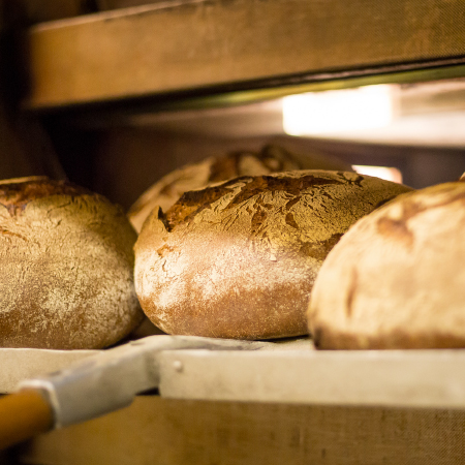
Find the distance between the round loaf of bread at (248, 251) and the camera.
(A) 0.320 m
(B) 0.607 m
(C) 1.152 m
B
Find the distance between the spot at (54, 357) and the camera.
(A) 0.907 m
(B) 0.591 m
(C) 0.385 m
B
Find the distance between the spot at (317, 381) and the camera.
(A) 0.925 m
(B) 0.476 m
B
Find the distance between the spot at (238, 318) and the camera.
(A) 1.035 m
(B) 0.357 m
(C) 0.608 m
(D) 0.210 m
C
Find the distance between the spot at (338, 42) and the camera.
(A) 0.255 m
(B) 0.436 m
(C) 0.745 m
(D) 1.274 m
C
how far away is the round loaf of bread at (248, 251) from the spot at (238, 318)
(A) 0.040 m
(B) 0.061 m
B
